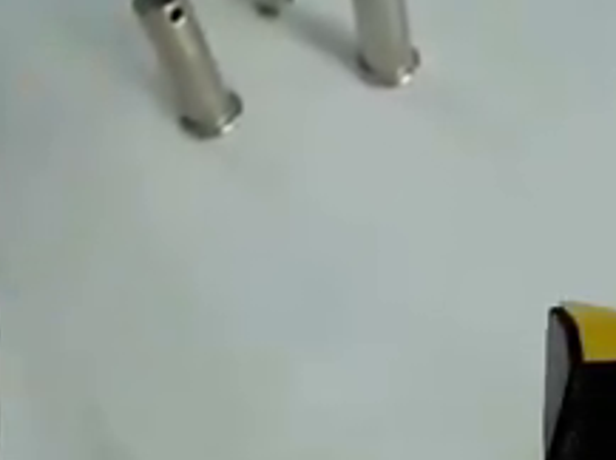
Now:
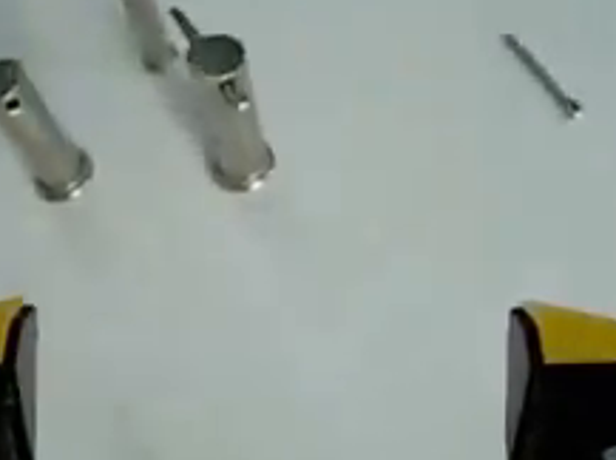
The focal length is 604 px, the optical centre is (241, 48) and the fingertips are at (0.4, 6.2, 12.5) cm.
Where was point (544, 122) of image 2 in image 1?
out of view
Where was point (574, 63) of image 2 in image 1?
out of view
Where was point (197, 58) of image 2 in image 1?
out of view
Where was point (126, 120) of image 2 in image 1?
[261, 50]
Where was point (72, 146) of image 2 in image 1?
[220, 79]
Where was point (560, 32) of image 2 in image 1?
out of view
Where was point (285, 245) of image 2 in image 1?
[447, 123]
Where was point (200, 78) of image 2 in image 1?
out of view
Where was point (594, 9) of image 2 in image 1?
out of view
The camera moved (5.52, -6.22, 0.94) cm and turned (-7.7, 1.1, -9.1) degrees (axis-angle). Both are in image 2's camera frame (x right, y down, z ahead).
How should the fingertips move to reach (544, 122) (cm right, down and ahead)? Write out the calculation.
In image 1: out of view, so can't triangulate
Depth by eye ≈ 22.6 cm
Right of the camera ≈ 12.5 cm
Down from the camera ≈ 3.0 cm
From the fingertips = (right, down, depth) − fingertips = (12.5, 3.0, 22.6) − (0.4, 6.2, 12.5) = (12.1, -3.2, 10.1) cm
Between the fingers? no
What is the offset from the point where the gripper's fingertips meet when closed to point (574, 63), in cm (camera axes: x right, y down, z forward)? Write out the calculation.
In image 1: out of view, so can't triangulate
Depth by eye ≈ 24.3 cm
Right of the camera ≈ 15.0 cm
Down from the camera ≈ 0.7 cm
From the fingertips = (right, down, depth) − fingertips = (15.0, 0.7, 24.3) − (0.4, 6.2, 12.5) = (14.6, -5.5, 11.8) cm
Between the fingers? no
